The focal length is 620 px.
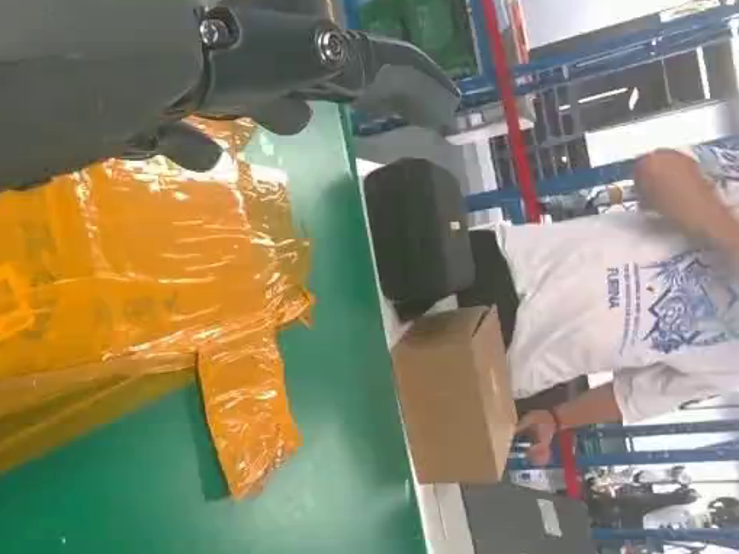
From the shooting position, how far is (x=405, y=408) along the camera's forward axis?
34.49 inches

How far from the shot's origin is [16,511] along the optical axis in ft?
0.988

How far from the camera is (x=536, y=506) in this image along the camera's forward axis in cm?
99.2

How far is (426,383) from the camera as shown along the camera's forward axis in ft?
2.852

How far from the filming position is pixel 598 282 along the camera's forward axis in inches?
48.95

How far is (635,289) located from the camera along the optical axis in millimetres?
1229

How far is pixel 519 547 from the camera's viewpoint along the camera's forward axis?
103.2cm
